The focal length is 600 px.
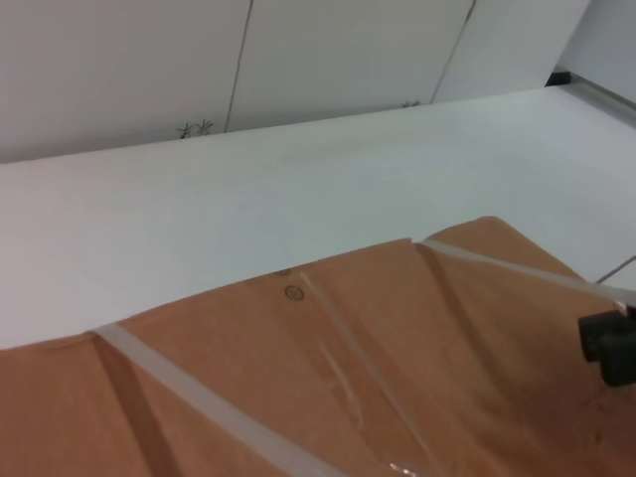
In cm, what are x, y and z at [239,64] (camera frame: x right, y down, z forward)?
(-7.8, -19.5, 66.6)

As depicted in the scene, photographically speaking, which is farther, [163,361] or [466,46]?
[466,46]

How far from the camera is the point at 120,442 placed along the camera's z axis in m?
0.37

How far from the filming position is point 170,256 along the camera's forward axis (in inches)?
19.89

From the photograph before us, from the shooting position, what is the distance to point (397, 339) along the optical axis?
0.49m

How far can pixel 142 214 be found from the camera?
1.773 ft

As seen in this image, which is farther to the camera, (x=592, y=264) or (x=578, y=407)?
(x=592, y=264)

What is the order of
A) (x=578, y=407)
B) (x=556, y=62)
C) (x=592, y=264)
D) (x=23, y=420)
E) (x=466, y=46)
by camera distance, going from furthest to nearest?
(x=556, y=62) → (x=466, y=46) → (x=592, y=264) → (x=578, y=407) → (x=23, y=420)

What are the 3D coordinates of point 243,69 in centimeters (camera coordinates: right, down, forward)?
(-7.5, -19.1, 67.3)

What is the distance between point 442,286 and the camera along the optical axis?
565mm

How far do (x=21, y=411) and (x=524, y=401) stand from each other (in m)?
0.36

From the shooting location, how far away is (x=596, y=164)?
891 mm

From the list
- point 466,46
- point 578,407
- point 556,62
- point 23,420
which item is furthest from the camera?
point 556,62

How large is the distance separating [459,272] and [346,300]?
5.50 inches

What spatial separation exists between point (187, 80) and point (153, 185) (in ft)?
0.44

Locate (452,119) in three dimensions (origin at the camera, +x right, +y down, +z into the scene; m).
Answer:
(0.210, -0.181, 0.904)

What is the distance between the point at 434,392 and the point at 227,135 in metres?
0.38

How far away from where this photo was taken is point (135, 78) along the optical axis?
0.60 metres

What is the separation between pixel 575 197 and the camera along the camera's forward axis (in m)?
0.78

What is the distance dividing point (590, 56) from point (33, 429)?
1161mm

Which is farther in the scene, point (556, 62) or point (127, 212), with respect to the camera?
point (556, 62)

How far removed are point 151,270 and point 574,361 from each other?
1.204 feet

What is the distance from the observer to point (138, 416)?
1.267ft
